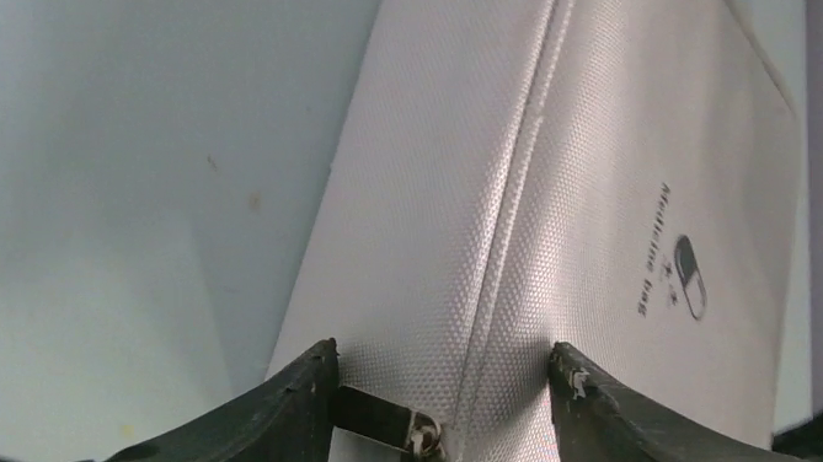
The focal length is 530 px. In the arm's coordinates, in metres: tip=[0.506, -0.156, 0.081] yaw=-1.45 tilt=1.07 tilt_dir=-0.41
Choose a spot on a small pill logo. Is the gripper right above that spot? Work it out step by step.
Small pill logo: pixel (685, 266)
Going straight down, the gripper lands at: (447, 355)
Gap right in the picture ≈ 0.109 m
Gap up in the picture ≈ 0.026 m
Picture right, in the arm's axes = (cos(yaw), sin(yaw)) = (cos(-1.45), sin(-1.45)) = (0.121, -0.993)
Picture up, in the arm's axes = (-sin(yaw), cos(yaw)) = (0.993, 0.121)
Move = gap right · picture right + gap up · picture up = 0.109 · (0.121, -0.993) + 0.026 · (0.993, 0.121) = (0.039, -0.105) m
New position = tip + move = (0.506, -0.156) + (0.039, -0.105) = (0.545, -0.261) m
Length of the move = √(0.039² + (-0.105)²) = 0.112 m
Lined up (within 0.02 m)? 0.112 ≥ 0.02, so no
